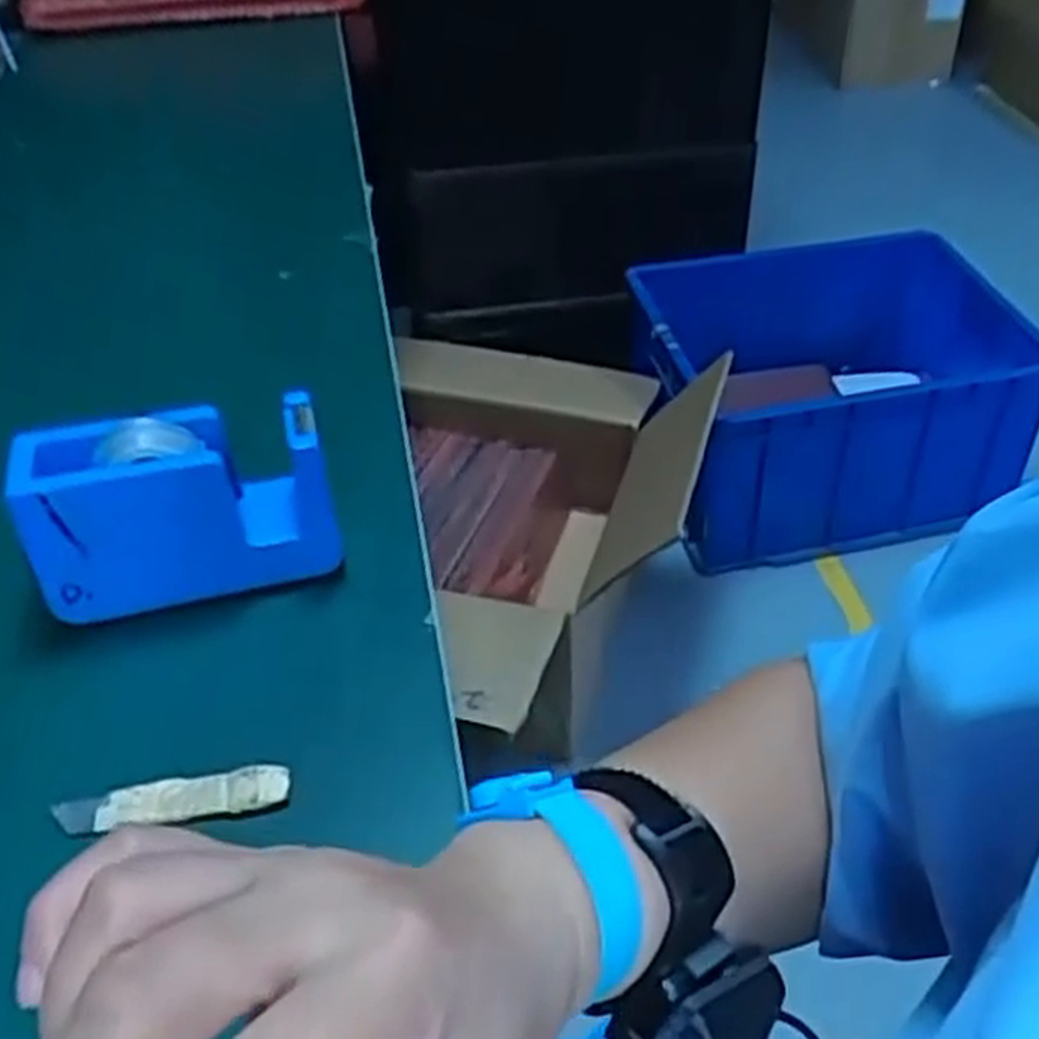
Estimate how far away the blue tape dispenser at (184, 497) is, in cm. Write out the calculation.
Edge pixels: (14, 533), (326, 470)
True span ≈ 14.6 cm
Span in pixels = √((326 − 14)² + (533 − 470)²) = 318 px
Focal length ≈ 1100 px
Depth = focal length × true span / span in pixels = 1100 × 14.6 / 318 = 50.5 cm
